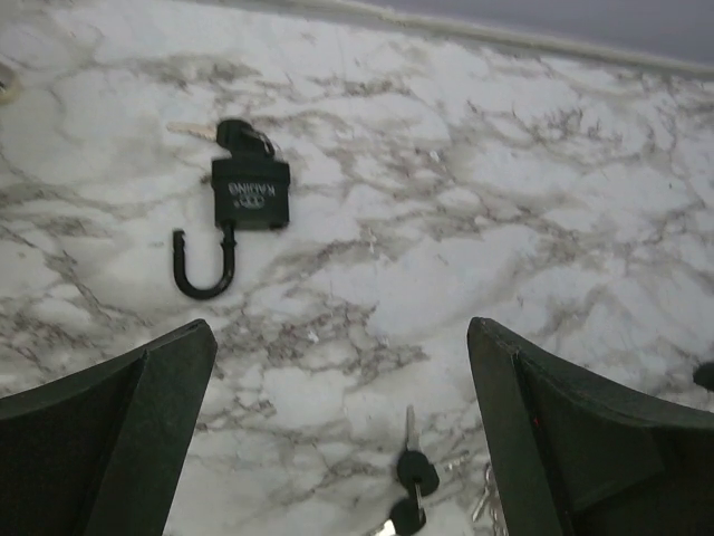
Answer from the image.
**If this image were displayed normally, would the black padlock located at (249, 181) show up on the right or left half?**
Left.

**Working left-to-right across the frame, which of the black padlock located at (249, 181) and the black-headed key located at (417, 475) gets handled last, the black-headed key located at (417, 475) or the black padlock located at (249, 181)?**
The black-headed key.

